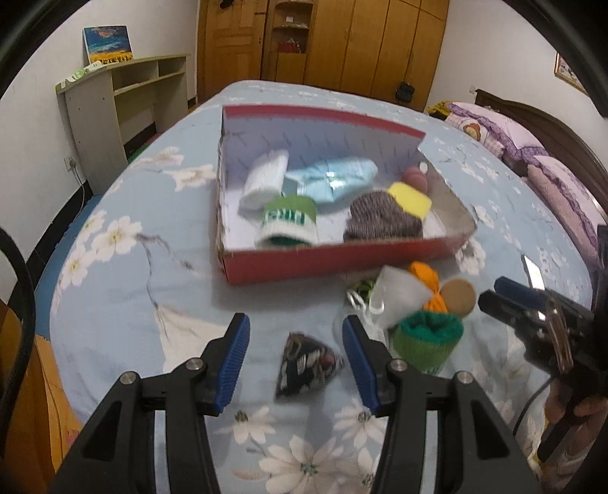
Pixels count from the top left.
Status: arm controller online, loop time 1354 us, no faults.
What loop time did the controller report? 1354 us
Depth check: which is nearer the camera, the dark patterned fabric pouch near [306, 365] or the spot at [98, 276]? the dark patterned fabric pouch near [306, 365]
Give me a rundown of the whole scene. A floral-covered surface in a bedroom holds an open box with assorted small items in it, and more items lie in front of it. Black gripper jaws with blue pads reach in from the bottom, and another similar device is at the right. Wooden cabinets, a small desk and a bed with pillows are in the background.
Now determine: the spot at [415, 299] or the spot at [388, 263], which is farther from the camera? the spot at [388, 263]
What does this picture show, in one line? A wrist or gripper camera view of a bedroom, with black gripper jaws over a floral cloth scattered with small household items.
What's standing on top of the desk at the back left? A colorful book or picture
